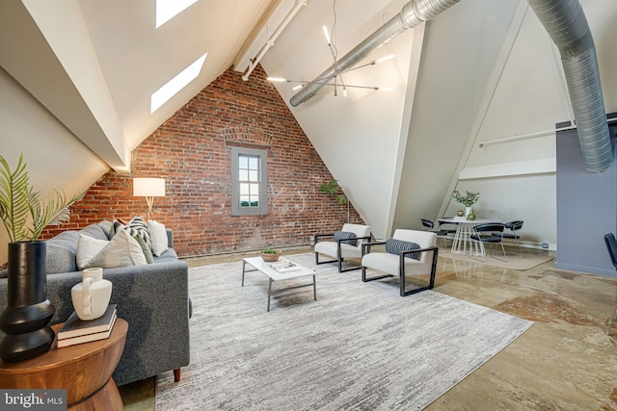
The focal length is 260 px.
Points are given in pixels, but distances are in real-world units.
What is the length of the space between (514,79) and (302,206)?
4.78 m

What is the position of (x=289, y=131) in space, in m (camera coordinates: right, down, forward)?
(-0.47, -1.85, 6.45)

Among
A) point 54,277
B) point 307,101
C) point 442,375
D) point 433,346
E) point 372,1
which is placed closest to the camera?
point 54,277

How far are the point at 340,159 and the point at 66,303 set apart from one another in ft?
18.2

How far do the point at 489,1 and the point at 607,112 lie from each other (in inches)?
98.9

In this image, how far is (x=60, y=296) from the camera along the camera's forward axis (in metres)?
1.36

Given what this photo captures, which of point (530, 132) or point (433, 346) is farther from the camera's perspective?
point (530, 132)

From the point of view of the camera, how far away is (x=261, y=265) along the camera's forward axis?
322 centimetres

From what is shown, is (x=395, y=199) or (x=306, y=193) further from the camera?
(x=306, y=193)

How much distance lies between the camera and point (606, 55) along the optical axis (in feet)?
11.4

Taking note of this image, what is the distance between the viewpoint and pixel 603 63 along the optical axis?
140 inches

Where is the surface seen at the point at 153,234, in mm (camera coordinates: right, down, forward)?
(-1985, 371, 3328)

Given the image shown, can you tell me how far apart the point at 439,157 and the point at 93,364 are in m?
5.89

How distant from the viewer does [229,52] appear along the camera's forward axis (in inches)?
180

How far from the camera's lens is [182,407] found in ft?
4.79

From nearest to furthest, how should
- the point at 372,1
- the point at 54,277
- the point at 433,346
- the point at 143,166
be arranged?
the point at 54,277 → the point at 433,346 → the point at 372,1 → the point at 143,166

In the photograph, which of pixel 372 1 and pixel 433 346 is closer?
pixel 433 346

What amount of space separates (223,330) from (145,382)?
0.72 meters

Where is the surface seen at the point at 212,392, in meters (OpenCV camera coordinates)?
(-0.58, 1.14, 1.58)

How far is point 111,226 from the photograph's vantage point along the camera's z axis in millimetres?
3479

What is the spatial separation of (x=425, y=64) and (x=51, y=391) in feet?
15.1

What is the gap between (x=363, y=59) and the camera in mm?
3932

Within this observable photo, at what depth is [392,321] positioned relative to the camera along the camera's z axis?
8.16 ft
